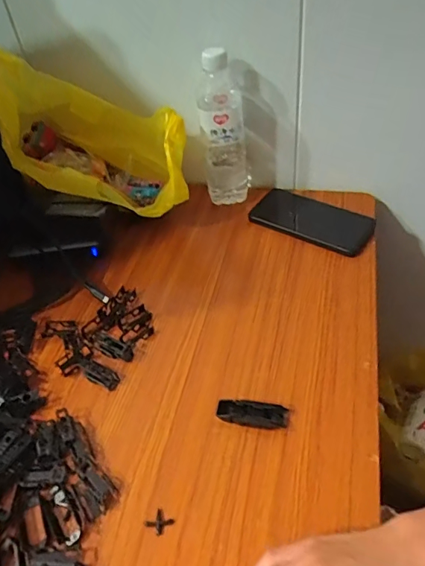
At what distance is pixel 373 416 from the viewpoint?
1.395 feet

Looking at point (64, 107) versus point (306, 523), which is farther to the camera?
point (64, 107)

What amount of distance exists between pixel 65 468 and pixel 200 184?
46.3 cm

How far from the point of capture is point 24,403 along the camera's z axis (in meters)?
0.46

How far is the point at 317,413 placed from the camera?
1.421 feet

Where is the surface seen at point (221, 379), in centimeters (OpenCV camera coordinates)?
(1.0, 10.3, 47.4)

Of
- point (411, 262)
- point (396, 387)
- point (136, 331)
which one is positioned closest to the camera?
point (136, 331)

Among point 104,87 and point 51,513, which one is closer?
point 51,513

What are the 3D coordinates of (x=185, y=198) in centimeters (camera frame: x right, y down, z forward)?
(-3.6, -11.2, 59.1)

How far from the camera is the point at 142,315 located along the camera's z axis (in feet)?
1.79

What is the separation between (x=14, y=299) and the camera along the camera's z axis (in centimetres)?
61.8

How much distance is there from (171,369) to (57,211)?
0.27 meters

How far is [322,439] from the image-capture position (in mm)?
414

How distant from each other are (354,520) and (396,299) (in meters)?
0.52

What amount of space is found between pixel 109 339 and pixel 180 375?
3.59 inches

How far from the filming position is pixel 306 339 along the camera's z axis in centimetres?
49.8

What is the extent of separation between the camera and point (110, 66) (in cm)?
65.0

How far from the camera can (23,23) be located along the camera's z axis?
2.156 feet

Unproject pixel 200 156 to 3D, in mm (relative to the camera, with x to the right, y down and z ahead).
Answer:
(-17, -191, 669)

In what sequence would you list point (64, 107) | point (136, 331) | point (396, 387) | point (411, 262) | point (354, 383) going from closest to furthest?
point (354, 383), point (136, 331), point (64, 107), point (411, 262), point (396, 387)

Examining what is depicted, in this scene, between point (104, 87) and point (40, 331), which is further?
point (104, 87)

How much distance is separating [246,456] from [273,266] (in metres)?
0.26

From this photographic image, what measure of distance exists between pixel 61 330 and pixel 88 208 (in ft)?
0.52
